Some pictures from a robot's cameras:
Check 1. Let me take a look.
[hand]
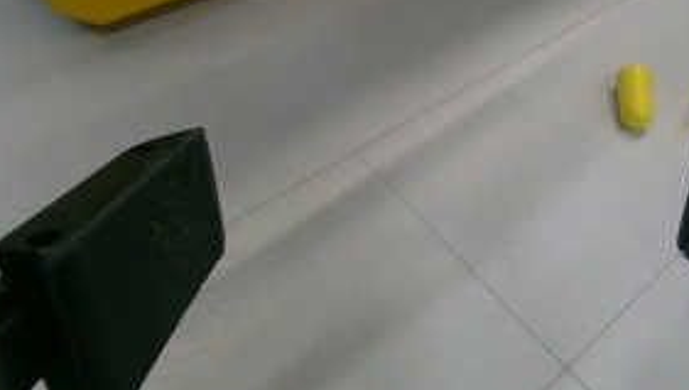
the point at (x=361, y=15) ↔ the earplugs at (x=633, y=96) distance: 11.0 centimeters
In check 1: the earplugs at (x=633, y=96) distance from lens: 17.8 centimeters
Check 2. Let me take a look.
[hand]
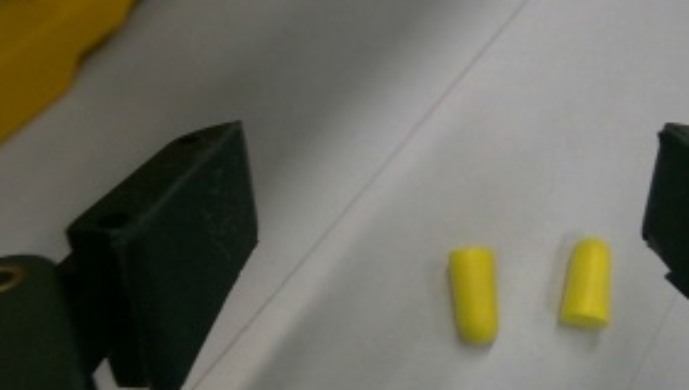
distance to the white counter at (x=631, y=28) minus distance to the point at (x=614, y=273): 3.6 centimeters
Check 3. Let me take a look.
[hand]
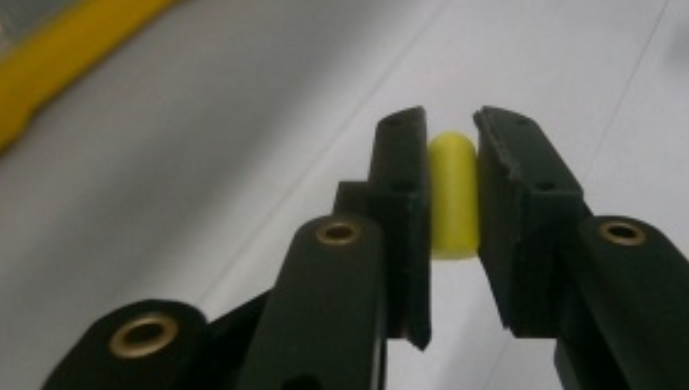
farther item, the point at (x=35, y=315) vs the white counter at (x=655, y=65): the white counter at (x=655, y=65)
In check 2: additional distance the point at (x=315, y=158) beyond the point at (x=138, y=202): 8.6 centimeters
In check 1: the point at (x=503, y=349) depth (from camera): 13.7 centimeters
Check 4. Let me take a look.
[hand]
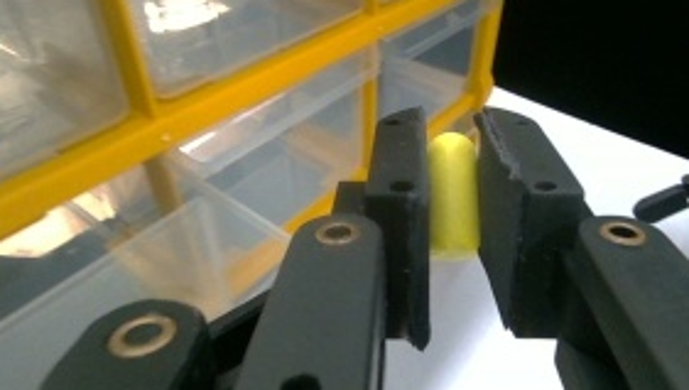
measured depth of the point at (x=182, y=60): 19.7 centimeters
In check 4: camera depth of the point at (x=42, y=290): 19.6 centimeters
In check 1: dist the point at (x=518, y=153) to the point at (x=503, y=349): 6.9 centimeters
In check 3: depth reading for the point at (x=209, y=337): 6.6 centimeters
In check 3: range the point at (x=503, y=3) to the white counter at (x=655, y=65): 7.6 centimeters
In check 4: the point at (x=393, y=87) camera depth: 30.7 centimeters
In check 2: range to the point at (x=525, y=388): 13.5 centimeters
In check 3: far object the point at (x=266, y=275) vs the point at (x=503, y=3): the point at (x=503, y=3)
